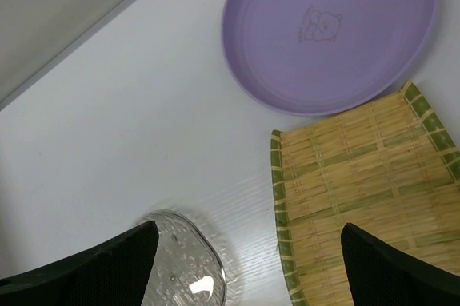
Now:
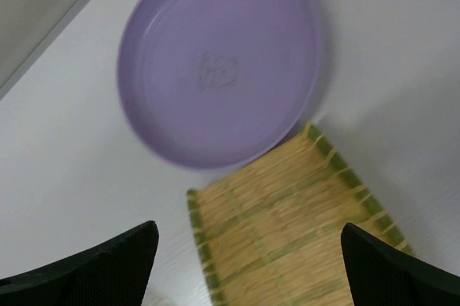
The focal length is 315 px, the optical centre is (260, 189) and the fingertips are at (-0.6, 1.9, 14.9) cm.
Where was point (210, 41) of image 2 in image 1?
out of view
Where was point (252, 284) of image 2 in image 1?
[317, 231]
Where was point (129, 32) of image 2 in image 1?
out of view
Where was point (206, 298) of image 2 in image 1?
[266, 239]
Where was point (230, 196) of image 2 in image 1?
[313, 142]
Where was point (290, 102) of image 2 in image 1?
[390, 62]
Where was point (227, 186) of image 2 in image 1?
[312, 132]
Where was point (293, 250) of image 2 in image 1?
[363, 205]
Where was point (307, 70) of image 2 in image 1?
[414, 32]
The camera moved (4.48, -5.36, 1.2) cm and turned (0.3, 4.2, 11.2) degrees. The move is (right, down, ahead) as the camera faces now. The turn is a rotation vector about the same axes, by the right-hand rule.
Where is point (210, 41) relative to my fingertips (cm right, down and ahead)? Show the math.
Match in image 1: out of view, so can't triangulate
Estimated depth ≈ 30.3 cm
Right of the camera ≈ -4.9 cm
Down from the camera ≈ -14.4 cm
From the fingertips = (right, down, depth) - fingertips = (-4.9, -14.4, 30.3) - (-0.6, 1.9, 14.9) = (-4.3, -16.3, 15.4) cm
Between the fingers? no
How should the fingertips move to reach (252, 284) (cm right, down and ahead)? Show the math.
Match in image 1: (317, 231)
Lens distortion: small
With the camera's turn undone = (317, 231) rotated by (-0.3, -4.2, -11.2) degrees = (301, 223)
Disparity in y = 223 - 284 = -61 px
Pixels from centre = 223 - 189 = 34 px
Depth = (focal length × move down - pixels from centre × move ahead) / disparity = (315 × (-5.36) - 34 × 1.2) / (-61) = (-1688.4 - 40.8) / (-61) = -1729.2 / (-61) = 28.3 cm
Right of the camera = (x - centre x) × depth / focal length = (252 - 260) × 28.3 / 315 = -0.7 cm
Down from the camera = (y - centre y) × depth / focal length = (284 - 189) × 28.3 / 315 = 8.5 cm
From the fingertips = (right, down, depth) - fingertips = (-0.7, 8.5, 28.3) - (-0.6, 1.9, 14.9) = (-0.1, 6.6, 13.4) cm
Between the fingers? no
